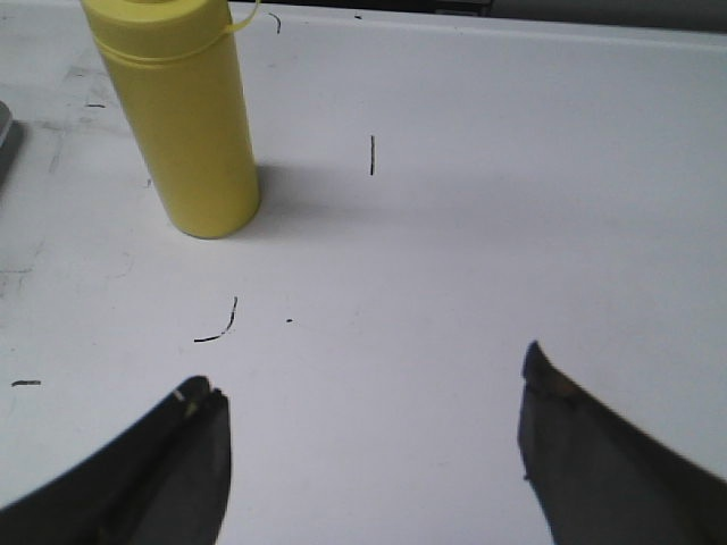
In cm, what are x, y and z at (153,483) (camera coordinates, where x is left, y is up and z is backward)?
(3.0, -3.2, -8.1)

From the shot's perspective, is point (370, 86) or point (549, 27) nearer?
point (370, 86)

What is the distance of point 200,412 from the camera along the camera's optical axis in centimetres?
9.8

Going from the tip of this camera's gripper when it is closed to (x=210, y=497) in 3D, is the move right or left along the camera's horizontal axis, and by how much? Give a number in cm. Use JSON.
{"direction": "left", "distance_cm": 3.0}

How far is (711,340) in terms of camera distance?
349 millimetres

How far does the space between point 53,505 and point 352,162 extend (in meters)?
0.355

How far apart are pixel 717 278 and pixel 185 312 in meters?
0.343

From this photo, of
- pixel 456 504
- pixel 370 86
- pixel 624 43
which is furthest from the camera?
pixel 624 43

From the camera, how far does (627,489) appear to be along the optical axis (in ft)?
0.236

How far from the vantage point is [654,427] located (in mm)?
318

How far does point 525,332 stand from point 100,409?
24.9 cm

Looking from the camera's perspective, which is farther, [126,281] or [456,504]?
[126,281]

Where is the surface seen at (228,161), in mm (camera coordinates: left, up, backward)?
(74, 55, -317)

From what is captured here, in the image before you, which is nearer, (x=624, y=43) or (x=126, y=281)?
(x=126, y=281)

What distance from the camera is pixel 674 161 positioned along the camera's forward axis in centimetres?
42.5

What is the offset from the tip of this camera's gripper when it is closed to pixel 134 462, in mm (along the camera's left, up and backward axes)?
(35, 3, 37)

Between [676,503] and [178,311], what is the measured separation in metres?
0.310

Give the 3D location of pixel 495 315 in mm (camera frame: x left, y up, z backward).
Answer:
(-85, -35, -350)

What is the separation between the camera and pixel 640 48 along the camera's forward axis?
49.2 centimetres

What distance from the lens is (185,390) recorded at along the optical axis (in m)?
0.104

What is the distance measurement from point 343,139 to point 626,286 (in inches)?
8.70

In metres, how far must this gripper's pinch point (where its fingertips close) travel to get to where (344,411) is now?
0.204

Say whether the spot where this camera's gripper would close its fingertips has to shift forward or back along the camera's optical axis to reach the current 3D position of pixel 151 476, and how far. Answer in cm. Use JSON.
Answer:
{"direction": "back", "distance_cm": 3.6}

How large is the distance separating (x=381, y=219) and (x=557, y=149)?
0.498 ft

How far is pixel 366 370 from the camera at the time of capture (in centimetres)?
32.7

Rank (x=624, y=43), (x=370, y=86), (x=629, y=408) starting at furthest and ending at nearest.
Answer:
(x=624, y=43)
(x=370, y=86)
(x=629, y=408)

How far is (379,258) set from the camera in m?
0.367
